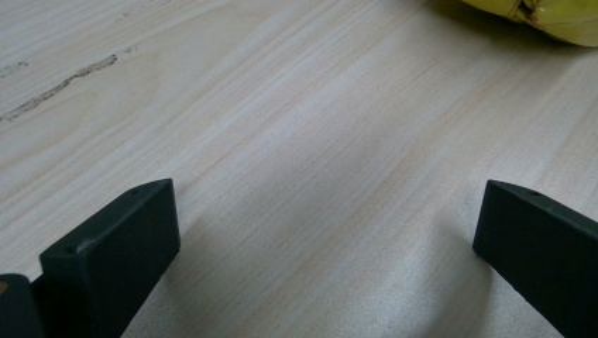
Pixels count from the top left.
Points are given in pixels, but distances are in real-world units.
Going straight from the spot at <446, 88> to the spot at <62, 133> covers 15.4 centimetres.
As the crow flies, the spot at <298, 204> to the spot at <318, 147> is 2.4 centimetres.
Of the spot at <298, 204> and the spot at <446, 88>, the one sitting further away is the spot at <446, 88>.
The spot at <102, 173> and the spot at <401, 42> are 13.5 centimetres apart.
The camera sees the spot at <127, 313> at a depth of 6.3 centimetres.
